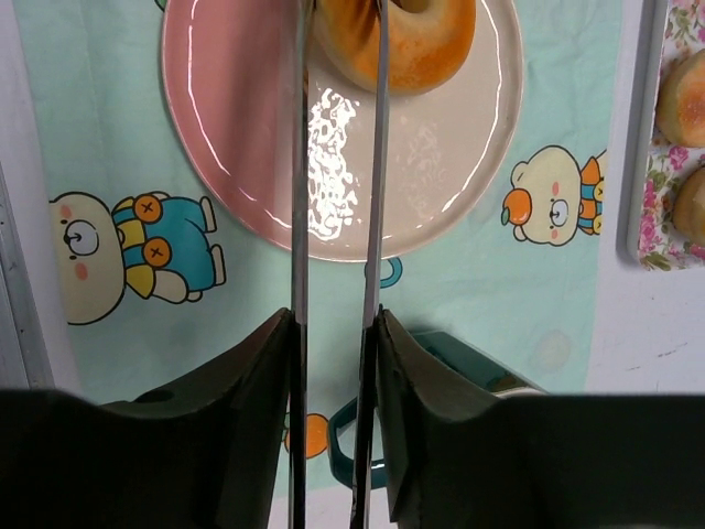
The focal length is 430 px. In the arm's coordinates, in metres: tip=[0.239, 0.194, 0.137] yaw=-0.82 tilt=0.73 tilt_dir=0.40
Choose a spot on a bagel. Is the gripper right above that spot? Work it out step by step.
Bagel: at (432, 32)
Going straight down, the gripper lands at: (283, 257)
Offset right in the image ≈ 0.070 m
Offset up in the image ≈ 0.121 m
Image right, in the arm's axes = (cos(yaw), sin(yaw)) = (cos(-0.82), sin(-0.82)) = (0.682, -0.731)
Image up, in the arm's axes = (-sin(yaw), cos(yaw)) = (0.731, 0.682)
Move = offset right · image right + offset up · image up = 0.070 · (0.682, -0.731) + 0.121 · (0.731, 0.682) = (0.136, 0.031) m
Target = tip + move = (0.239, 0.194) + (0.136, 0.031) = (0.375, 0.225) m
Distance to move = √(0.136² + 0.031²) = 0.139 m
Lined up (within 0.02 m)? 0.139 ≥ 0.02, so no
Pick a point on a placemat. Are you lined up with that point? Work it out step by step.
Placemat: at (505, 283)
Going straight down, the gripper lands at: (283, 257)
Offset right in the image ≈ 0.160 m
Offset up in the image ≈ -0.026 m
Image right, in the arm's axes = (cos(yaw), sin(yaw)) = (cos(-0.82), sin(-0.82)) = (0.682, -0.731)
Image up, in the arm's axes = (-sin(yaw), cos(yaw)) = (0.731, 0.682)
Move = offset right · image right + offset up · image up = 0.160 · (0.682, -0.731) + (-0.026) · (0.731, 0.682) = (0.090, -0.135) m
Target = tip + move = (0.239, 0.194) + (0.090, -0.135) = (0.329, 0.059) m
Distance to move = √(0.090² + (-0.135)²) = 0.162 m
Lined up (within 0.02 m)? 0.162 ≥ 0.02, so no
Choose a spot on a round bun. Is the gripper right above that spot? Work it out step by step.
Round bun: at (681, 98)
Going straight down, the gripper lands at: (283, 257)
Offset right in the image ≈ 0.263 m
Offset up in the image ≈ 0.103 m
Image right, in the arm's axes = (cos(yaw), sin(yaw)) = (cos(-0.82), sin(-0.82)) = (0.682, -0.731)
Image up, in the arm's axes = (-sin(yaw), cos(yaw)) = (0.731, 0.682)
Move = offset right · image right + offset up · image up = 0.263 · (0.682, -0.731) + 0.103 · (0.731, 0.682) = (0.255, -0.122) m
Target = tip + move = (0.239, 0.194) + (0.255, -0.122) = (0.494, 0.072) m
Distance to move = √(0.255² + (-0.122)²) = 0.283 m
Lined up (within 0.02 m)? 0.283 ≥ 0.02, so no
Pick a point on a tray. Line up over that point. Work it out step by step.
Tray: at (674, 30)
Going straight down, the gripper lands at: (283, 257)
Offset right in the image ≈ 0.277 m
Offset up in the image ≈ 0.153 m
Image right, in the arm's axes = (cos(yaw), sin(yaw)) = (cos(-0.82), sin(-0.82)) = (0.682, -0.731)
Image up, in the arm's axes = (-sin(yaw), cos(yaw)) = (0.731, 0.682)
Move = offset right · image right + offset up · image up = 0.277 · (0.682, -0.731) + 0.153 · (0.731, 0.682) = (0.301, -0.098) m
Target = tip + move = (0.239, 0.194) + (0.301, -0.098) = (0.540, 0.096) m
Distance to move = √(0.301² + (-0.098)²) = 0.317 m
Lined up to begin with (within 0.02 m)? 0.317 ≥ 0.02, so no
